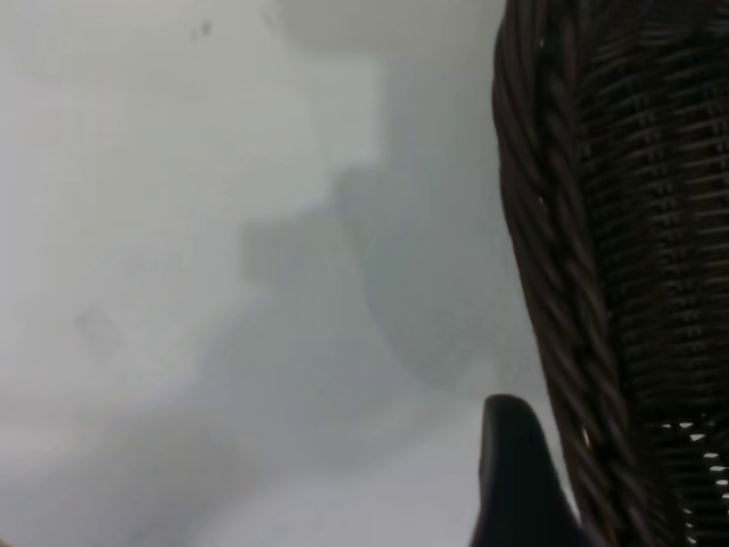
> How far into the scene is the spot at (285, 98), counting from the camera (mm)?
approximately 205 mm
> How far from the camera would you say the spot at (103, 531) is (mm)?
approximately 227 mm
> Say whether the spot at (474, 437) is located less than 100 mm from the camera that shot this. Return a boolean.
false
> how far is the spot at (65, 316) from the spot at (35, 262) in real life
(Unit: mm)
approximately 18 mm
